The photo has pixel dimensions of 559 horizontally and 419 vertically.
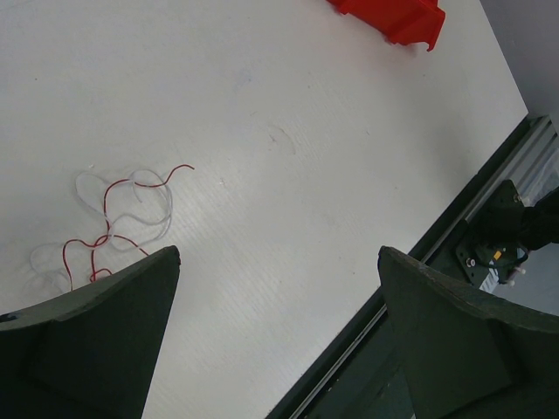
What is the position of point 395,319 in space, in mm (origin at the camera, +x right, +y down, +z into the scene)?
(42, 39, 127)

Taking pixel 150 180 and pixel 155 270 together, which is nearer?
pixel 155 270

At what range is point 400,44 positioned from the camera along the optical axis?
48.9 centimetres

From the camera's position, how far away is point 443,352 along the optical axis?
90 millimetres

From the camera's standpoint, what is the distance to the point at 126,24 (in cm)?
31.9

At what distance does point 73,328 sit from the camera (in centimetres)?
7.4

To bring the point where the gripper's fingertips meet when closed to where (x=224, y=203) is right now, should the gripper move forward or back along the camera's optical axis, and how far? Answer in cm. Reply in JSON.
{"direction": "forward", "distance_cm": 20.4}

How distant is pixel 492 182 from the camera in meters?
0.570

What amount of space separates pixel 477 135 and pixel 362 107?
0.246 meters

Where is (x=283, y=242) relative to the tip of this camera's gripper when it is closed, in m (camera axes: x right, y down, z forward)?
(0.004, 0.013, 0.233)

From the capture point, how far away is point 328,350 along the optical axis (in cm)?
40.4

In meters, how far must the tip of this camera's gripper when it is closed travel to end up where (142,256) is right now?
0.208

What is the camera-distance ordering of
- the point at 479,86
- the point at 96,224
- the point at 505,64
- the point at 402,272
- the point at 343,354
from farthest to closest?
the point at 505,64, the point at 479,86, the point at 343,354, the point at 96,224, the point at 402,272

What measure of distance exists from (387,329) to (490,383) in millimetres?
402

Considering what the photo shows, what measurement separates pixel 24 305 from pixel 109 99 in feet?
0.617

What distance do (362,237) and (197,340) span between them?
0.754ft

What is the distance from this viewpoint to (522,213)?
1.603 feet

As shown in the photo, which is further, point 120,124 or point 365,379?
point 365,379

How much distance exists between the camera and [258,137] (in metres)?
0.377

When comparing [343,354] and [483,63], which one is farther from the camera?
[483,63]

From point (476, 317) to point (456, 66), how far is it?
591mm

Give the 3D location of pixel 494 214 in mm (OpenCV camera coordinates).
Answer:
(331, -1, 528)

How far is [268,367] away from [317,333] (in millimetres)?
69

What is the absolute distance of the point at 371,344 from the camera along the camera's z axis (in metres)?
0.430

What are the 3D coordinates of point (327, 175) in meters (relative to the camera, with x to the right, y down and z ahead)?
(0.055, -0.048, 0.416)

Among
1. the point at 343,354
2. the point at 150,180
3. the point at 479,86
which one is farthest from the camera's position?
the point at 479,86

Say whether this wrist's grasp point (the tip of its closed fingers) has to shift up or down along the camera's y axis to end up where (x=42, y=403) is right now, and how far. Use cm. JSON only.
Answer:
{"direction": "down", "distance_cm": 2.1}
